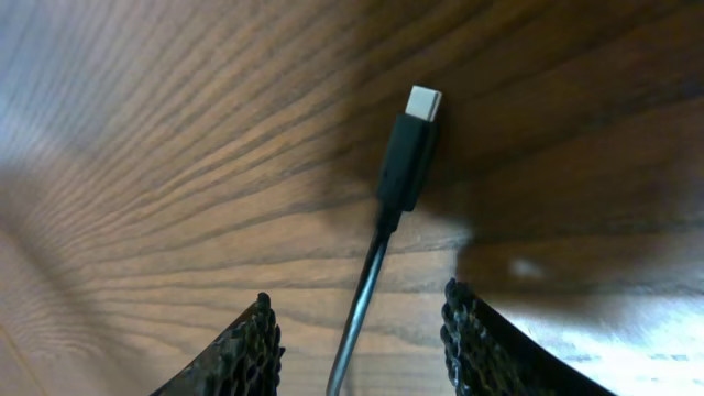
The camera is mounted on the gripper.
### The charger at <402, 175> and the point at <342, 344>: which is further from the camera?
The point at <342, 344>.

### Which of these is closer to the viewer: the point at <435, 40> or the point at <442, 268>?
The point at <435, 40>.

### What's the camera's distance to the point at <612, 343>?
8.2 cm.

